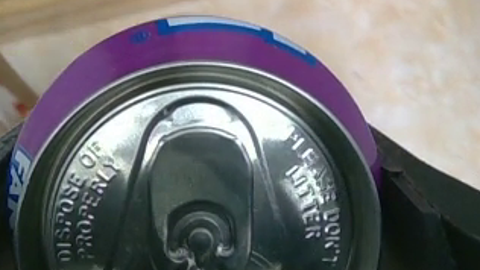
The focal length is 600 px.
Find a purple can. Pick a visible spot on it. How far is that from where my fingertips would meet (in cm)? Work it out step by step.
Where the fingertips would meet: at (203, 129), depth ≈ 14.9 cm
Purple can: at (196, 169), depth ≈ 8.9 cm
Ahead = object depth - fingertip depth = 8.9 - 14.9 = -6.0 cm
Right of the fingertips ≈ 0.0 cm
Down from the fingertips ≈ -0.2 cm
Straight-line distance = sqrt(ahead^2 + right^2 + down^2) = sqrt((-6.0)^2 + 0.0^2 + (-0.2)^2) = 6.0 cm
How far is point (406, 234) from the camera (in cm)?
9.9
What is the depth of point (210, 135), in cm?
9.0
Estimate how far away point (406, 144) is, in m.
0.51
